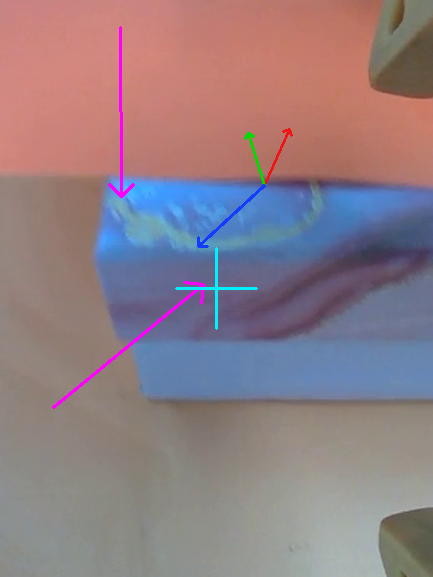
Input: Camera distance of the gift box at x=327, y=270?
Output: The image puts the gift box at x=327, y=270 at a depth of 106 mm.
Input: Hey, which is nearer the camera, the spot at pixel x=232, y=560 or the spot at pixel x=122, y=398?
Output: Depth-wise, of the spot at pixel x=232, y=560 and the spot at pixel x=122, y=398, the nearer is the spot at pixel x=232, y=560.
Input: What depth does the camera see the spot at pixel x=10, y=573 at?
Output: Along the camera's viewing axis, the spot at pixel x=10, y=573 is 132 mm out.
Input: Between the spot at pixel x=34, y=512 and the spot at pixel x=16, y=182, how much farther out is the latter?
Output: The spot at pixel x=16, y=182 is farther from the camera than the spot at pixel x=34, y=512 by 65 mm.
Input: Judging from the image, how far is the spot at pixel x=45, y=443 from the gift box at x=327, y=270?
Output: The segment joining the spot at pixel x=45, y=443 and the gift box at x=327, y=270 has a length of 92 mm.
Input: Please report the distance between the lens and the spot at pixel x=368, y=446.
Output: The distance between the lens and the spot at pixel x=368, y=446 is 152 mm.
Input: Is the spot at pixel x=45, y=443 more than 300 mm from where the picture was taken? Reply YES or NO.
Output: NO
